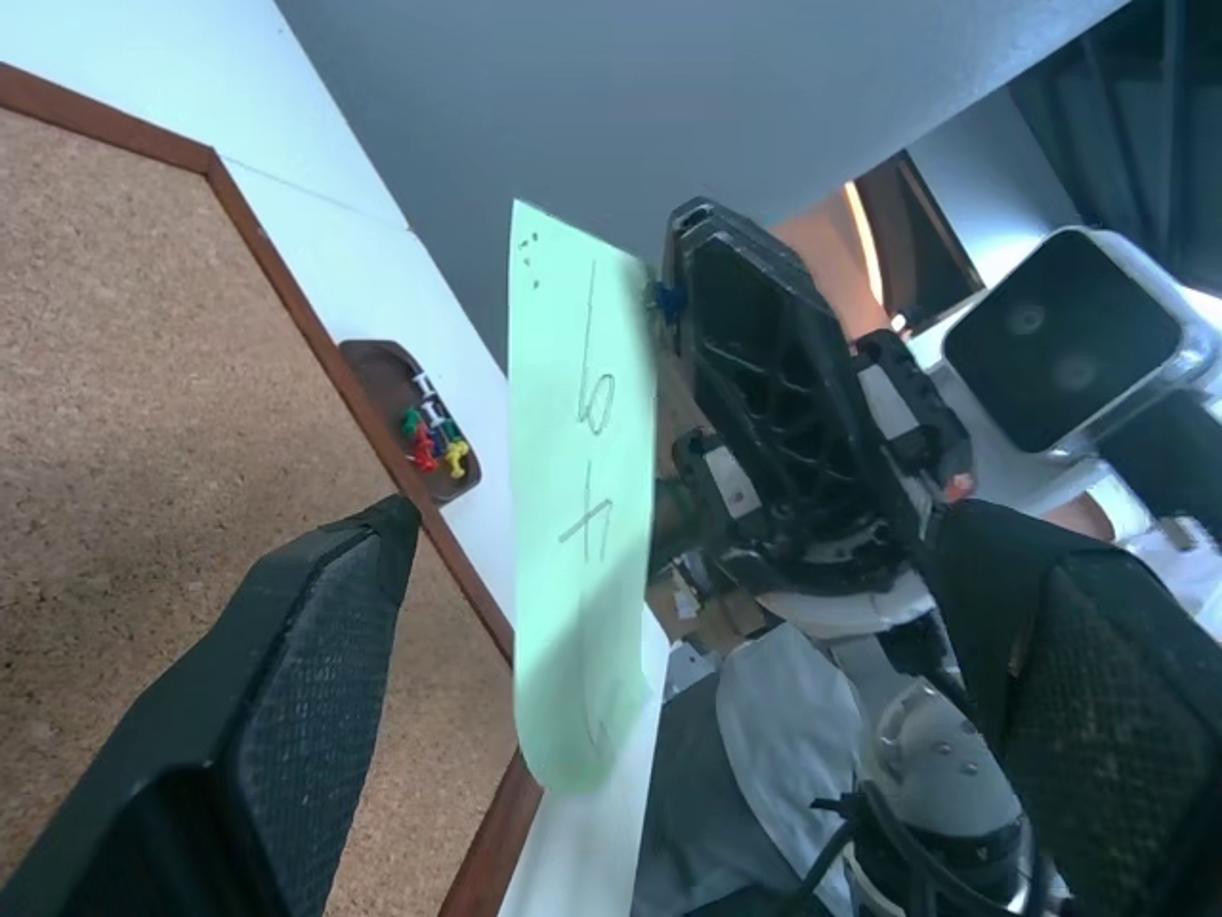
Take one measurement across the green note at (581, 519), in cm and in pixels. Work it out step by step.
Actual span: about 9.0 cm
Endpoints: (581, 232), (581, 791)
Span in the image = 791 - 232 = 559 px
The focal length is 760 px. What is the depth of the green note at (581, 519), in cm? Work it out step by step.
Depth = focal length * actual span / span in the image = 760 * 9.0 / 559 = 12.2 cm
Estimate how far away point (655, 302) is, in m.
0.131
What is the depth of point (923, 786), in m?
0.253
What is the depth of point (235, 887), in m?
0.060
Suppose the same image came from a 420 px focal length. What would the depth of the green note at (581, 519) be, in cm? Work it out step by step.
Depth = focal length * actual span / span in the image = 420 * 9.0 / 559 = 6.8 cm
